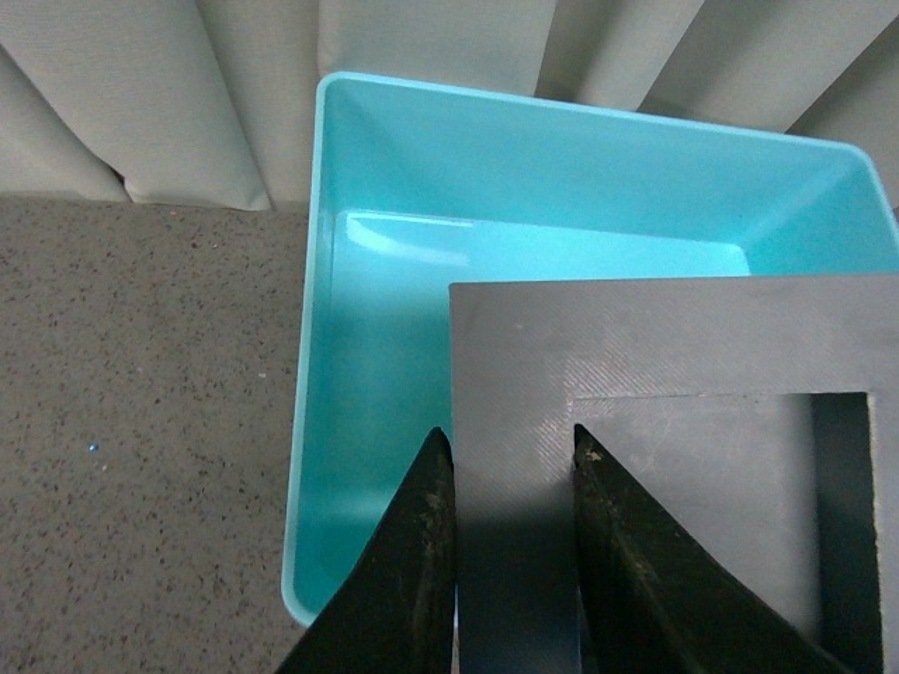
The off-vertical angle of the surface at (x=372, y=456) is 88°.
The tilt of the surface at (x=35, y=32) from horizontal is 86°.
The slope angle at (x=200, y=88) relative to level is 89°.
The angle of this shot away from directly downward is 27°.
